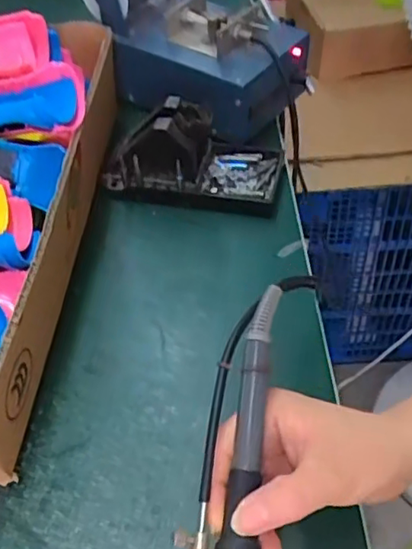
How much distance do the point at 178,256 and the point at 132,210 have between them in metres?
0.07

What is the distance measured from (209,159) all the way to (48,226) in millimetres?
209

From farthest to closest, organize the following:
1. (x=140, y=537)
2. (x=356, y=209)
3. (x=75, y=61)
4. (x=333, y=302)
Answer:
(x=333, y=302), (x=356, y=209), (x=75, y=61), (x=140, y=537)

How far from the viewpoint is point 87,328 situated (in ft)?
1.41

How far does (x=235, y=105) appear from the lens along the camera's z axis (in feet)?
1.76

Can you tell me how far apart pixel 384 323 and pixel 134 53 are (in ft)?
2.67

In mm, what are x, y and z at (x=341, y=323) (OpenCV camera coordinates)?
(276, 101, 1169)

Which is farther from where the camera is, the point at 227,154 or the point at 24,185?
the point at 227,154

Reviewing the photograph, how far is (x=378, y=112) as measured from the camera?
1.04m

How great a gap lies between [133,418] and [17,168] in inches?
9.02

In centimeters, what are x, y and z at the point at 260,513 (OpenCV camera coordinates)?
(2.5, 10.7, 24.8)

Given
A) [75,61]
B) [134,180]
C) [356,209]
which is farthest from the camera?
[356,209]

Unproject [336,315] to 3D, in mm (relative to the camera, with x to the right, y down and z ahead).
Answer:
(261, 84, 1150)

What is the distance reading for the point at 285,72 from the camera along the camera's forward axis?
55.4 centimetres

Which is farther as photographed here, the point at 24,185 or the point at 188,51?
the point at 188,51

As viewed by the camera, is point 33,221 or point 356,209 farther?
point 356,209

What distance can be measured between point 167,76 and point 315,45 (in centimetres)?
45.0

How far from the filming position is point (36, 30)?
54.1cm

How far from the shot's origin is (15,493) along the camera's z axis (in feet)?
1.14

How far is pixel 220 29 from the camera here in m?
0.55

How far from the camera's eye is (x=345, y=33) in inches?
36.56

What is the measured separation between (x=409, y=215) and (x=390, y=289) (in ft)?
0.52

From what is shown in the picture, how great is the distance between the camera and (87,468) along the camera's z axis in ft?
1.18
